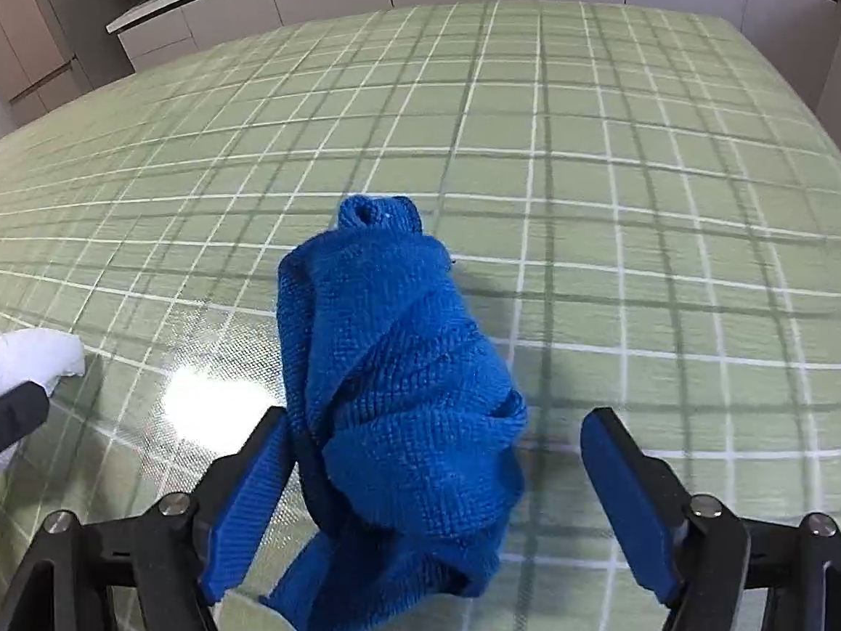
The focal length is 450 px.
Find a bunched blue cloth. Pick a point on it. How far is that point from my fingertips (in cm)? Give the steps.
Where the fingertips would meet: pixel (439, 416), depth ~ 12.9 cm
Bunched blue cloth: pixel (397, 397), depth ~ 9.1 cm
Ahead = object depth - fingertip depth = 9.1 - 12.9 = -3.8 cm
Right of the fingertips ~ -0.9 cm
Down from the fingertips ~ -1.5 cm
Total distance = sqrt(ahead**2 + right**2 + down**2) = sqrt((-3.8)**2 + (-0.9)**2 + (-1.5)**2) = 4.2 cm
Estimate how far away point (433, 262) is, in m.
0.102
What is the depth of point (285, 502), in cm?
11.7
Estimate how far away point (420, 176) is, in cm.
19.2
